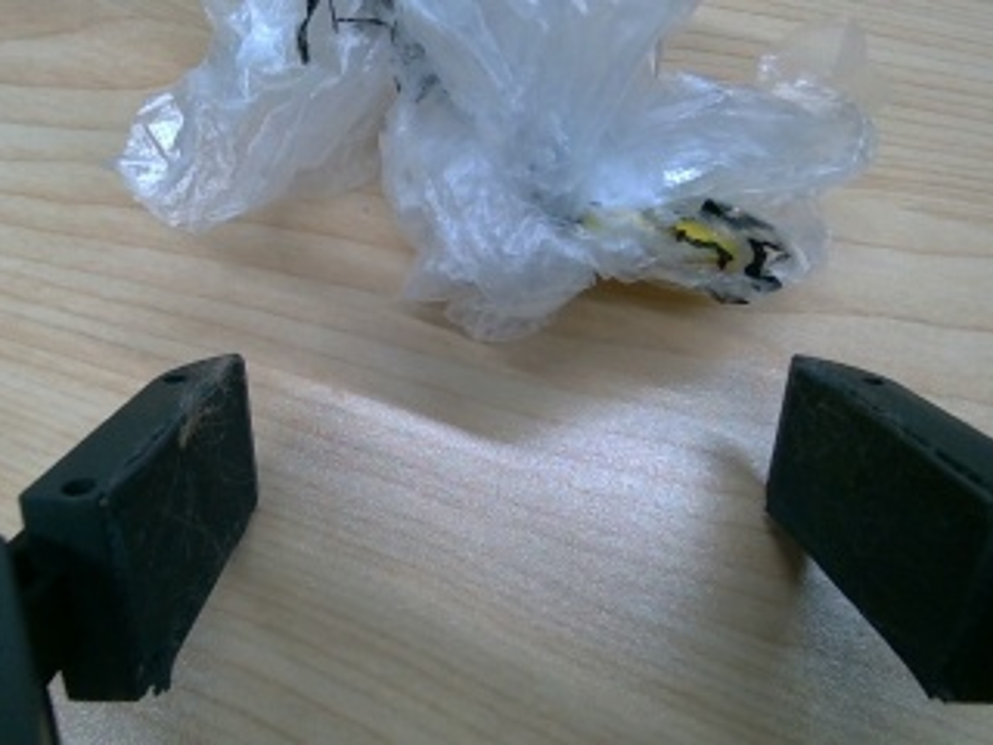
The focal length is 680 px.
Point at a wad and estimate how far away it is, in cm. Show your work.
Pixel: (532, 153)
Edges: (119, 170), (861, 170)
Span in pixels = 861 − 119 = 742 px
Physical span ≈ 10.5 cm
Depth = focal length × physical span ÷ span in pixels = 680 × 10.5 ÷ 742 = 9.6 cm
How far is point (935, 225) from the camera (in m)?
0.125
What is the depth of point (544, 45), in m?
0.091
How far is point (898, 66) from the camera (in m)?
0.145
